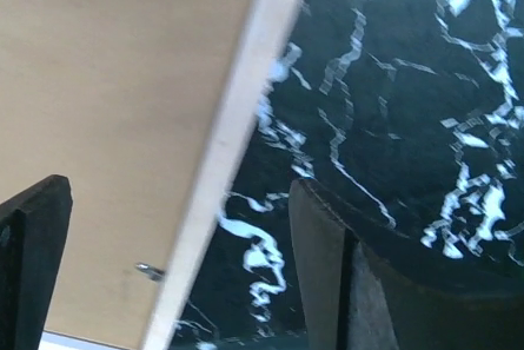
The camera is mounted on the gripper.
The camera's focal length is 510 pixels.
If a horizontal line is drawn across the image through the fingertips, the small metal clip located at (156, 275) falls below it.
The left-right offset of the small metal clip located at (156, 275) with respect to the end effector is 2.0 cm to the left.
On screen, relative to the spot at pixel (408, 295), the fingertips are higher.
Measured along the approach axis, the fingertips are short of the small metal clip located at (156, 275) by 4.9 cm.
